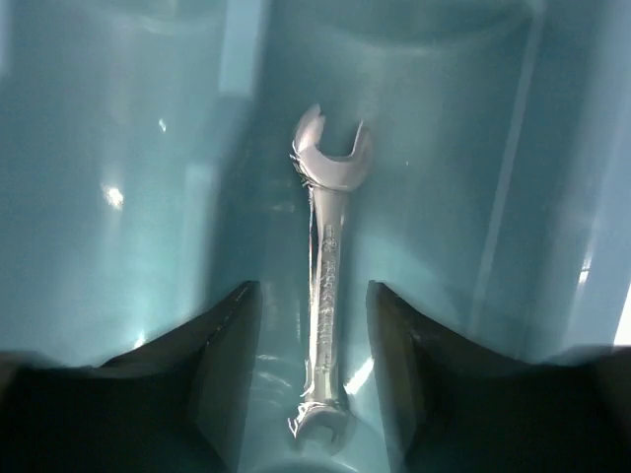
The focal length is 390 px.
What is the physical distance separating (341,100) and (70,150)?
14.9cm

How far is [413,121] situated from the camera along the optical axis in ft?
0.616

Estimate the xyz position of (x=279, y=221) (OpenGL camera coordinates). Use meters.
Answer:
(-0.017, 0.007, -0.200)

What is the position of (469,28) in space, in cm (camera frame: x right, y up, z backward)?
(7.3, 9.5, -17.7)

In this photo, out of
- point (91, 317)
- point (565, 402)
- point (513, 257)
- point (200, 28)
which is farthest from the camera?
point (91, 317)

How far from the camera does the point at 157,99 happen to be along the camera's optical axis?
20.5 cm

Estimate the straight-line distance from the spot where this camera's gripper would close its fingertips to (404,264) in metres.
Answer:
0.063

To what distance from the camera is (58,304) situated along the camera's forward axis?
22.1cm

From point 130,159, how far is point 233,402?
158 mm

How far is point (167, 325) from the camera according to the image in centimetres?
22.4

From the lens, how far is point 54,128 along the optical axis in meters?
0.203

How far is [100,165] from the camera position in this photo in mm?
215

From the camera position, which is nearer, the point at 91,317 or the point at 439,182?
the point at 439,182

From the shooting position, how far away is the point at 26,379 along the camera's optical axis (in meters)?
0.037

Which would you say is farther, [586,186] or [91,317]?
[91,317]

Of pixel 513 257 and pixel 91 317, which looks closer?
pixel 513 257

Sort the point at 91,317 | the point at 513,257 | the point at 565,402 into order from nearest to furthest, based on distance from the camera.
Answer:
the point at 565,402 < the point at 513,257 < the point at 91,317

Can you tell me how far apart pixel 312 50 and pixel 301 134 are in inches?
1.49

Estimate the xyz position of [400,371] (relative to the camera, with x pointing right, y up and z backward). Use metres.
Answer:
(0.021, -0.032, -0.091)

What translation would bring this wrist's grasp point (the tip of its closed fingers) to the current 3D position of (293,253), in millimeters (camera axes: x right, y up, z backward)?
(-10, 11, -55)

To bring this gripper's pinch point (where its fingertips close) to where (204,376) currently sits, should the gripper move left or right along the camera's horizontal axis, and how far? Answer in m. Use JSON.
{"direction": "left", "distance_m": 0.023}

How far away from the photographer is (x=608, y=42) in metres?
0.184

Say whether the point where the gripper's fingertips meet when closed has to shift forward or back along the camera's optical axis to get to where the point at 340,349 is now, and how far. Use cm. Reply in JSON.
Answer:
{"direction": "forward", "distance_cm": 4.9}

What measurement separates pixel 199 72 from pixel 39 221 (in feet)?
0.386

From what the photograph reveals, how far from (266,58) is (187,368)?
14.4cm

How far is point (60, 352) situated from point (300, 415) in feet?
0.482

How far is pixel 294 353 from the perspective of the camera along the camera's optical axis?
0.701 feet
